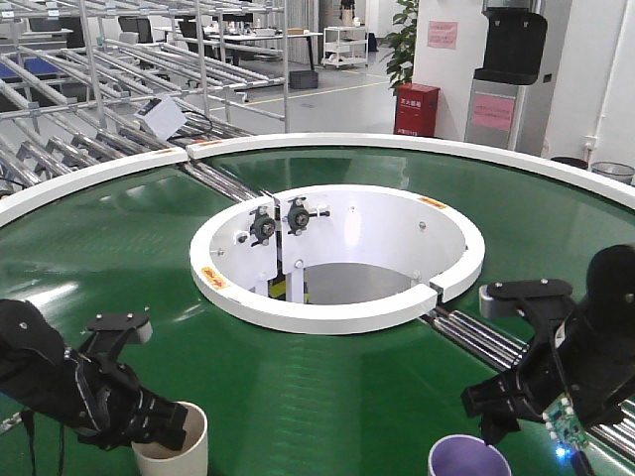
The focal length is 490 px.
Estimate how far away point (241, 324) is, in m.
0.849
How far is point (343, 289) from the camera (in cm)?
242.5
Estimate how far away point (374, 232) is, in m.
1.356
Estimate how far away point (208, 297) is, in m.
0.907
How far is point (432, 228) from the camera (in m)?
1.222
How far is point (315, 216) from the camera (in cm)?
133.3
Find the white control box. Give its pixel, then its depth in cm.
(162, 118), 202.3 cm
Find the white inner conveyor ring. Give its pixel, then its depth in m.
(321, 259), 1.402 m
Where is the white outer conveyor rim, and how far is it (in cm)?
(15, 202), 124.1 cm
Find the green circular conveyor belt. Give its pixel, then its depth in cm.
(534, 224), 123.8 cm
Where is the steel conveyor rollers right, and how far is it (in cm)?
(503, 351), 80.7 cm
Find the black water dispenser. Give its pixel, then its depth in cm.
(505, 108), 332.0 cm
